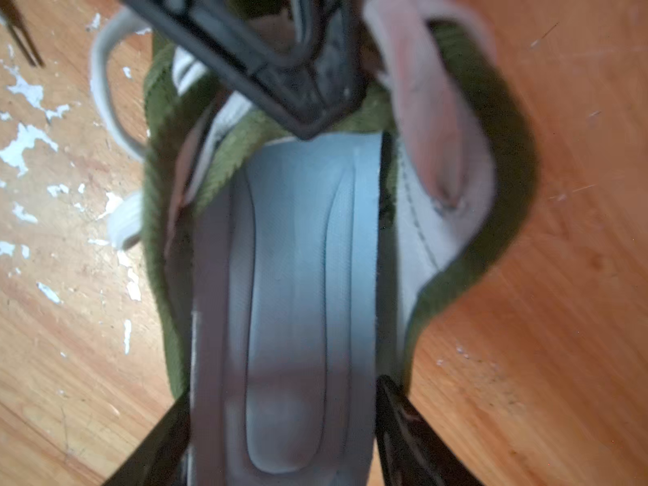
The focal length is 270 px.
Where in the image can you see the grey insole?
(290, 272)

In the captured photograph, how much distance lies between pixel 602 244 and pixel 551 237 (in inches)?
1.35

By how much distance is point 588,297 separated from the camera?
193mm

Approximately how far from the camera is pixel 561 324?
0.633 ft

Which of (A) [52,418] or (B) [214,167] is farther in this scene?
(A) [52,418]

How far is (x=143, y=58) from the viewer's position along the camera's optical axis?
12.3cm

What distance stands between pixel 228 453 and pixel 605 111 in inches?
9.57

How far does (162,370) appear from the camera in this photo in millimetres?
152

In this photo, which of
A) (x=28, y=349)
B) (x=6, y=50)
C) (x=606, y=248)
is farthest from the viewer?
(x=606, y=248)

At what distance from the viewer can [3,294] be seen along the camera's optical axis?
0.13m

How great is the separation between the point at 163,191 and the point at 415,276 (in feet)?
0.21

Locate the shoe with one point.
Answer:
[512,197]

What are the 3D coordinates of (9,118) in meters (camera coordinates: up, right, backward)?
(0.058, -0.156, -0.116)

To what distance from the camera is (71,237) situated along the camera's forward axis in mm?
130

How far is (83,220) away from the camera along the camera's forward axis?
0.13 meters

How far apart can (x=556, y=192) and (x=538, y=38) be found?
0.260 ft

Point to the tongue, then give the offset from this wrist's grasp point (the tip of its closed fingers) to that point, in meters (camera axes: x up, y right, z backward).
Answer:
(244, 156), offset (0.066, -0.007, 0.037)

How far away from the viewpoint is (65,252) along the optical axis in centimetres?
13.1

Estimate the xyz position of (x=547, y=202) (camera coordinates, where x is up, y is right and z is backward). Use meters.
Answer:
(0.023, 0.129, -0.176)

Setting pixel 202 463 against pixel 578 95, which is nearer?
pixel 202 463
